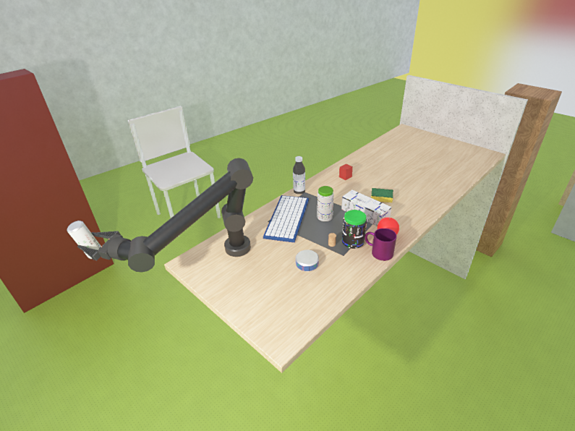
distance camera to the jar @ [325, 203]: 1.5 m
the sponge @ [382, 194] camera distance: 1.7 m
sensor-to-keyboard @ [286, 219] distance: 1.6 m
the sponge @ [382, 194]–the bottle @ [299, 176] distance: 0.4 m
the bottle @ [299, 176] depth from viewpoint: 1.7 m
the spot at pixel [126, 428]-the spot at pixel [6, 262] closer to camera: The spot at pixel [126, 428]
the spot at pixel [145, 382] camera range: 2.1 m
